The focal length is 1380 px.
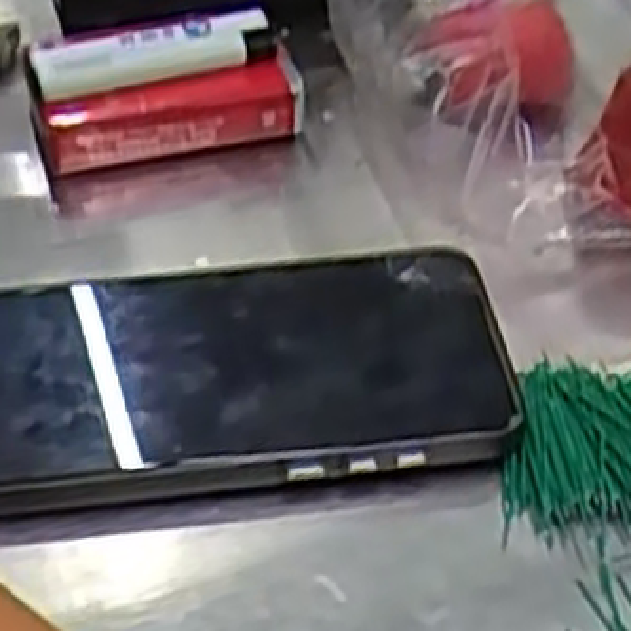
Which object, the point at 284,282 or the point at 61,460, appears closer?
the point at 61,460

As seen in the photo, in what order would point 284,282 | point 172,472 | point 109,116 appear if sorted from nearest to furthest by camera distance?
1. point 172,472
2. point 284,282
3. point 109,116

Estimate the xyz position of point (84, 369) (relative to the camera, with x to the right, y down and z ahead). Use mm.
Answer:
(-61, 14, 368)

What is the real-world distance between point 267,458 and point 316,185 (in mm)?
143

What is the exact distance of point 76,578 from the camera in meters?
0.34

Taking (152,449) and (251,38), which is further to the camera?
(251,38)

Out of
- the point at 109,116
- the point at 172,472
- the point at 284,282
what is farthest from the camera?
the point at 109,116

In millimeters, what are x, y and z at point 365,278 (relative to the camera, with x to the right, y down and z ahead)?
(15, -11, 407)

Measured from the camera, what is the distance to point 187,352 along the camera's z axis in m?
0.38

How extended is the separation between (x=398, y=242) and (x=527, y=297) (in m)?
0.05

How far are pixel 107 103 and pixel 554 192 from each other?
14.8 centimetres

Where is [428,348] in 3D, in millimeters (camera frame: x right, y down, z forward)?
(31, 9, 374)

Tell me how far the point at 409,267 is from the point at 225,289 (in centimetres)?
5.7

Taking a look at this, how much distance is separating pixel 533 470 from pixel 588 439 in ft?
0.06

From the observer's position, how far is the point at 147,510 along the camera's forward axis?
13.85 inches

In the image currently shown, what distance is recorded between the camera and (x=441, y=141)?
0.41 meters

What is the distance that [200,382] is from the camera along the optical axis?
0.37 metres

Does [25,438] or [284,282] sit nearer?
[25,438]

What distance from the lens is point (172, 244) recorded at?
48.6cm

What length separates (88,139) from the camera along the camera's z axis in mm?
454

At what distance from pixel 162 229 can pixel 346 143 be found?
72mm

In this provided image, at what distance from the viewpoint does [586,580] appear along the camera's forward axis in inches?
13.08

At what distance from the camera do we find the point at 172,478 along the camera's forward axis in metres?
0.35
